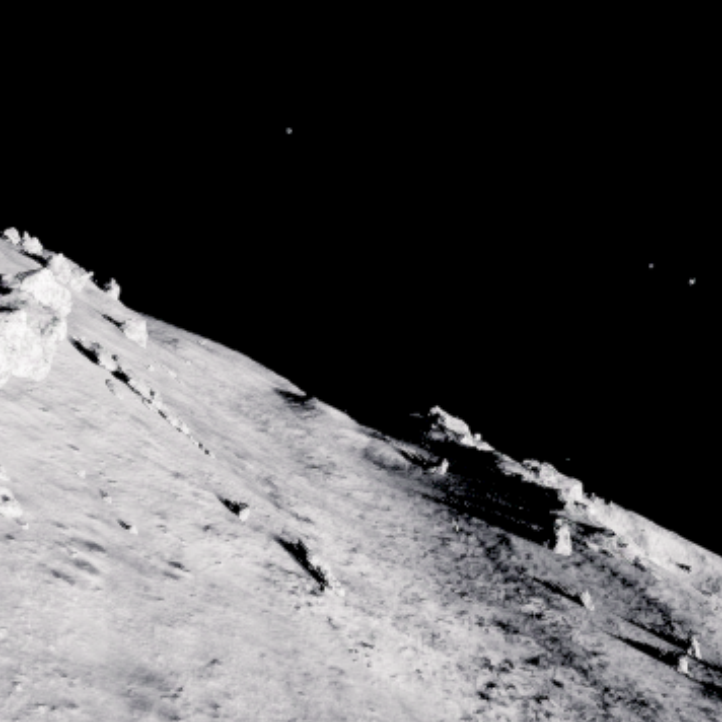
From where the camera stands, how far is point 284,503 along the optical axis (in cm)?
3617

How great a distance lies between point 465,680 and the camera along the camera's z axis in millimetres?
23928

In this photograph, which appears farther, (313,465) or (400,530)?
(313,465)

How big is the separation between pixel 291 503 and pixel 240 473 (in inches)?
227

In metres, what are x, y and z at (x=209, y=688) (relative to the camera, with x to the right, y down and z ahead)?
(-2.54, 5.29, 10.85)

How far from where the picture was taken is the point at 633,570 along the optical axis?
79711 mm

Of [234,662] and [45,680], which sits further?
[234,662]

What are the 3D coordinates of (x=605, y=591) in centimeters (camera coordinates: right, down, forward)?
(2235, 2147, 6820)

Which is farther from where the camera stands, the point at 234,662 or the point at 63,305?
the point at 63,305

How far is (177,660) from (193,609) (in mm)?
2625

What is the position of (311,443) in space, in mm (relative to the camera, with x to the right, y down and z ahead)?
(-6594, 9748, 79680)

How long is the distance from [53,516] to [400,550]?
126ft

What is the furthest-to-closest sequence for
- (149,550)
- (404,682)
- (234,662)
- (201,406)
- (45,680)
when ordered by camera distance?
(201,406), (404,682), (149,550), (234,662), (45,680)

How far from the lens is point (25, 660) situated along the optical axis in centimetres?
781

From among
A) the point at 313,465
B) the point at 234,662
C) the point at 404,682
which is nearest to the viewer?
the point at 234,662

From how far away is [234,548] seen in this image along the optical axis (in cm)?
1914

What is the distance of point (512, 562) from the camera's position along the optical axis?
211 feet

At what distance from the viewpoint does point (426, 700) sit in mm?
18936

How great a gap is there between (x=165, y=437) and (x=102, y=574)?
12.5 meters

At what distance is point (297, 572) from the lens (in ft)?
70.4

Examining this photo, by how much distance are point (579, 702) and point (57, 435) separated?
2488 cm

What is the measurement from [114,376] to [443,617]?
1910 centimetres

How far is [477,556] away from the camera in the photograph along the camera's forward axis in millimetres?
61352
